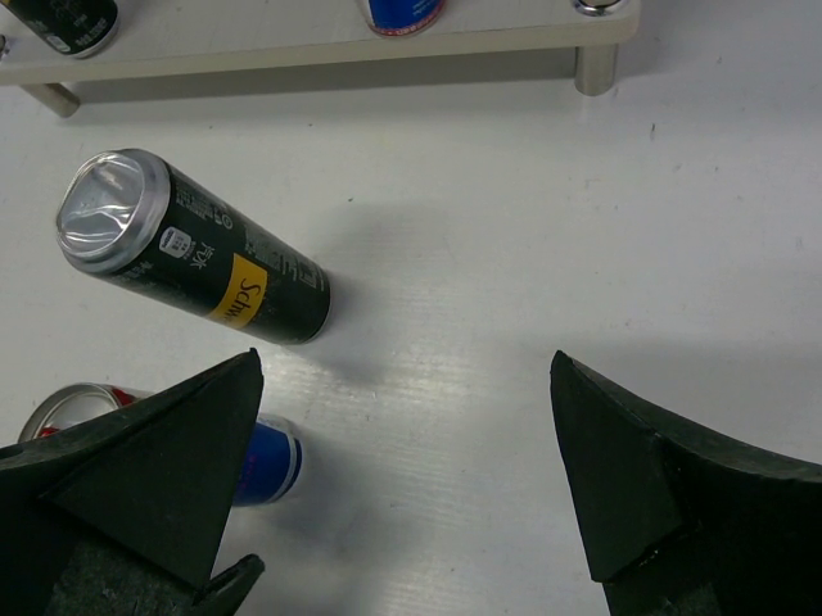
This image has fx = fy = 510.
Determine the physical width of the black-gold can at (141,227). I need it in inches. Approximately 2.0 in.
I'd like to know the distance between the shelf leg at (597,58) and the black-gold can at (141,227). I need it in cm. Approximately 25.6 cm.
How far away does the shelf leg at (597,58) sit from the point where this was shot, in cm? Approximately 28.9 cm.
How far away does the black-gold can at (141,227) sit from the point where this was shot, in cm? Approximately 18.9 cm.
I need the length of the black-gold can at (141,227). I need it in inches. Approximately 5.6 in.
